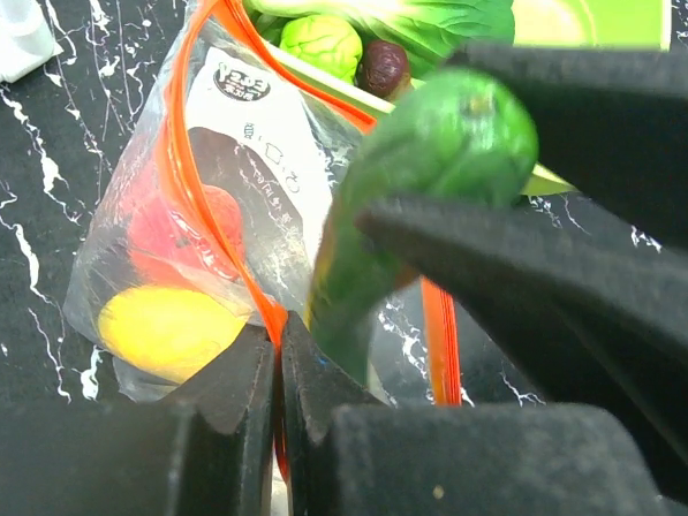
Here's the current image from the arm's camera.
Please compare the point at column 612, row 238 and the point at column 504, row 68 and say which is nearer to the camera. Answer in a sentence.
The point at column 504, row 68 is the nearer one.
The point at column 451, row 511 is how far from the camera? Answer in a sentence.
That's 1.2 inches.
Check whether the distance from the camera to the point at column 395, row 192 exceeds 5 inches. Answer yes or no.
No.
What depth would a depth sensor at the camera report for the point at column 554, row 468? Tell me briefly.
Depth: 1.3 inches.
Camera distance of the point at column 454, row 188? Tell me briefly.
About 3.4 inches from the camera.
Guess how far the point at column 547, row 146 is from the lens. Answer in a sentence.
That's 4.0 inches.
How far do you reckon the point at column 554, row 468 is from the point at column 451, row 511? Tell me briefly.
About 0.3 inches, straight-line.
